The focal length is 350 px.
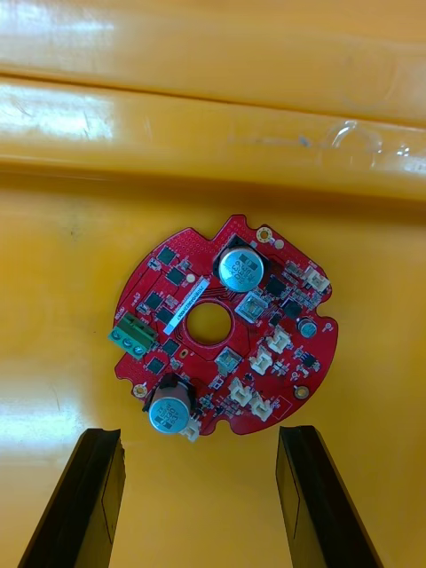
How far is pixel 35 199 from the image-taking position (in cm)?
13.0

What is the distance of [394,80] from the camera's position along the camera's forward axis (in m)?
0.071

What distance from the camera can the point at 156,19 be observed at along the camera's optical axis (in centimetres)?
6.4

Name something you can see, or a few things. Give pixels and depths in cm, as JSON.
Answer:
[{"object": "round red circuit board", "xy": [226, 324], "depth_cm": 14.8}]

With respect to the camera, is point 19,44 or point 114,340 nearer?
point 19,44

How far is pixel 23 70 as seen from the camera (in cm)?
6.4

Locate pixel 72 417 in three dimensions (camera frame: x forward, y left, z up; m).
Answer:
(0.158, 0.060, -0.065)

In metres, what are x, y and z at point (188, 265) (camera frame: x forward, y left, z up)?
(0.138, 0.006, 0.004)

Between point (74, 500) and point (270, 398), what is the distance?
0.101 metres

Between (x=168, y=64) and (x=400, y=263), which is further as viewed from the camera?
(x=400, y=263)

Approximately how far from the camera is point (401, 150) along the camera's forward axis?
0.076m

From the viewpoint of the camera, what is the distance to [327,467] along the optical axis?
84mm

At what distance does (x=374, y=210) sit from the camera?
14.2cm

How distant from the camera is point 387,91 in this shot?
0.235ft

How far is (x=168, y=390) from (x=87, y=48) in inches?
4.63

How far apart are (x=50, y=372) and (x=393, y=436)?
0.573 ft

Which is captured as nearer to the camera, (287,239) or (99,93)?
(99,93)

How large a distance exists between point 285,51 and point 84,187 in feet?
0.289
